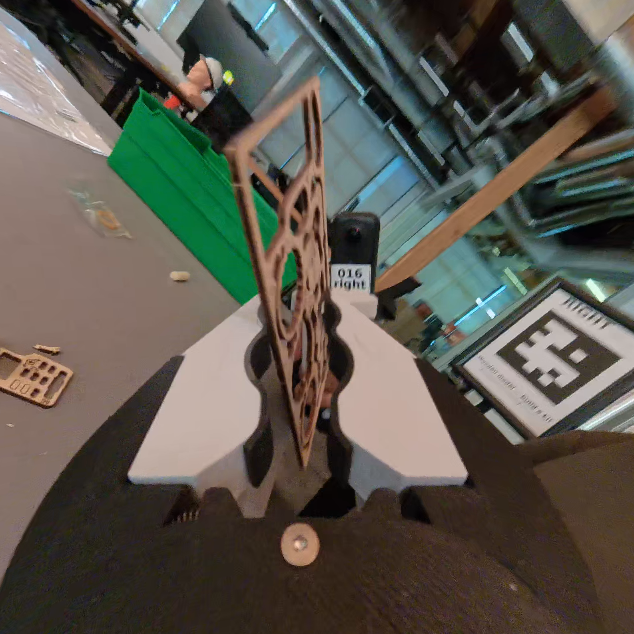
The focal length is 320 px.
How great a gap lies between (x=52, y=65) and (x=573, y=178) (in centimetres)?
324.2

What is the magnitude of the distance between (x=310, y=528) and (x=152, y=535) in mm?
25

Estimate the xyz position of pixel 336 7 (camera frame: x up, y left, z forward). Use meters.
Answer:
(4.127, -0.233, 4.448)

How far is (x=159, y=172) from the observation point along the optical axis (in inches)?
16.46

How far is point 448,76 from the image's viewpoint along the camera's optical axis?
396.7 cm

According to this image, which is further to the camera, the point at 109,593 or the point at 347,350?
the point at 347,350

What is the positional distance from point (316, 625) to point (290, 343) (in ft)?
0.30

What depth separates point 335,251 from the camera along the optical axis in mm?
320

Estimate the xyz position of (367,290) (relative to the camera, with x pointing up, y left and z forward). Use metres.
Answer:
(0.025, -0.048, 0.324)

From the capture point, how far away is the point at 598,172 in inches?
92.49

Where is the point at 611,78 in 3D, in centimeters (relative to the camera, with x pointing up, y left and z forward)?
(142.4, -175.9, 205.6)

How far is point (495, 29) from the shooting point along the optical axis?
10.402 feet

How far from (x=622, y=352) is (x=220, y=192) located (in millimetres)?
780

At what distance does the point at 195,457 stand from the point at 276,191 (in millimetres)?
1685

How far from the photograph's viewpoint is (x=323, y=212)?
16.1cm

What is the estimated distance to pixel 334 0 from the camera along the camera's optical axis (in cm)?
440.6

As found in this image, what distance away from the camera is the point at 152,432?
0.229ft

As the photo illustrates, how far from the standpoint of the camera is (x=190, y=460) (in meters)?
0.07

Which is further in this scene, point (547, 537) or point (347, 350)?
point (347, 350)

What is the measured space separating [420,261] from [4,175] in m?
2.80
